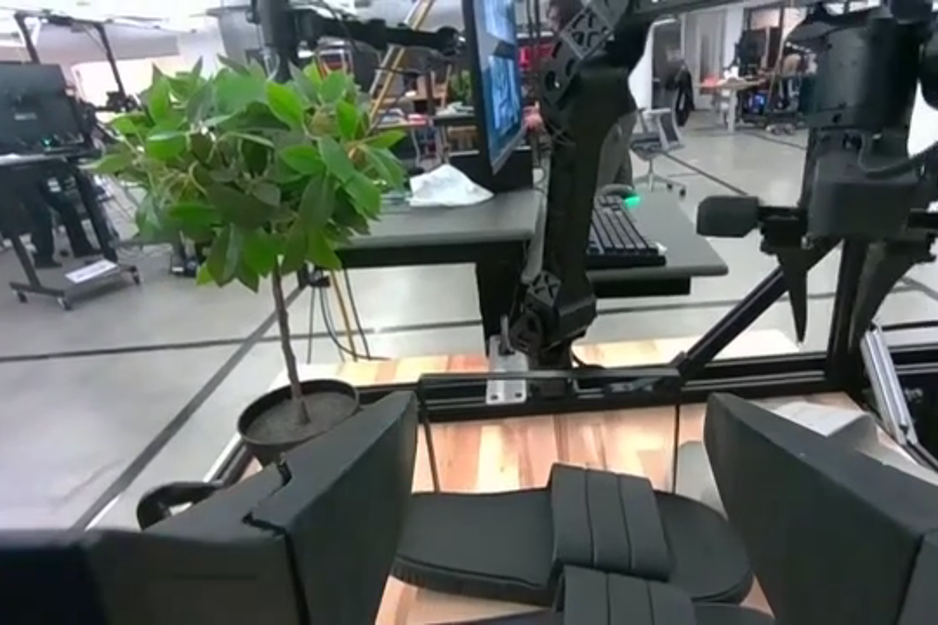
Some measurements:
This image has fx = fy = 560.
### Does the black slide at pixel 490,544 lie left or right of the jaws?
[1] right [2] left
2

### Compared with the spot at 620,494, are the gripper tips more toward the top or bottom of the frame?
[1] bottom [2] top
2

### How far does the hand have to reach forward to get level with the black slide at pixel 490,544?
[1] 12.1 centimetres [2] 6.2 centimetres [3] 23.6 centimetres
3

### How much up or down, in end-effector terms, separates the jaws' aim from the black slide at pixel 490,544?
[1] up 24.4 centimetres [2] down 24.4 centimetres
2

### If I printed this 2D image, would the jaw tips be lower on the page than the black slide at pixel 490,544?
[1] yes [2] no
2

